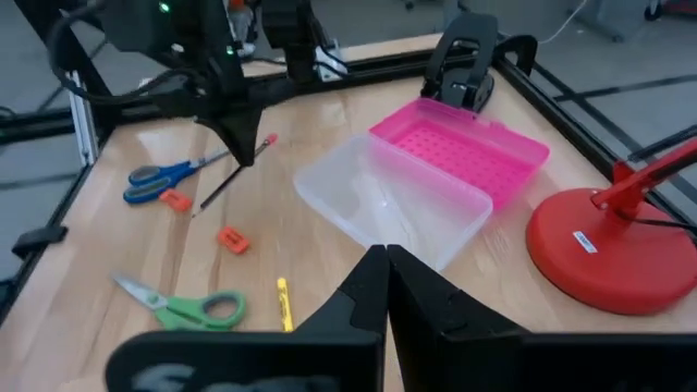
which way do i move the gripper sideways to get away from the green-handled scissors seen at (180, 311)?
right
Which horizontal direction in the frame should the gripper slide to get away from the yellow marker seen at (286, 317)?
right
